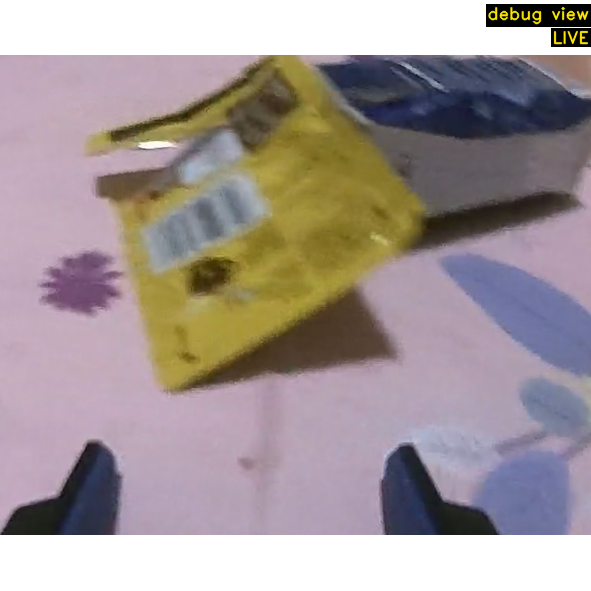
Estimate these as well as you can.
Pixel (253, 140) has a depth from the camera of 6.5 inches.
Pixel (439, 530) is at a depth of 3.5 inches.
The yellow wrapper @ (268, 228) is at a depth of 6.0 inches.
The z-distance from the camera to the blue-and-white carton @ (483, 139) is 6.5 inches.
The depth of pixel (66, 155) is 8.2 inches.
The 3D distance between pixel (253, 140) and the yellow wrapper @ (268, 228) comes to 1.3 inches.
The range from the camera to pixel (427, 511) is 3.7 inches.
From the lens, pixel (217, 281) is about 5.9 inches away.
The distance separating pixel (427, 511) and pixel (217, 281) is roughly 3.3 inches.
